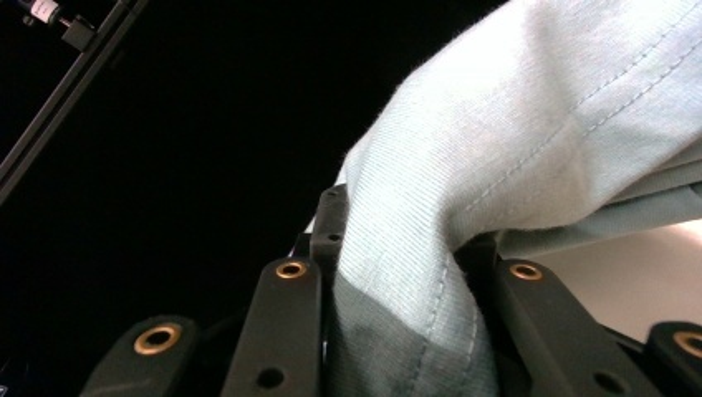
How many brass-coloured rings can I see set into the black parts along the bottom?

There are four brass-coloured rings in view.

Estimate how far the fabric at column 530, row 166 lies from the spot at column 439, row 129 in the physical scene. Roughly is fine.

20mm

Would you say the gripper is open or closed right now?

It is partly open, with the pale material bunched between its fingers.

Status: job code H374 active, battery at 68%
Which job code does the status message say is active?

Job code H374

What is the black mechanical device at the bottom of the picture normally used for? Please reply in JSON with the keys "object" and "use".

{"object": "gripper", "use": "grasping and holding objects"}

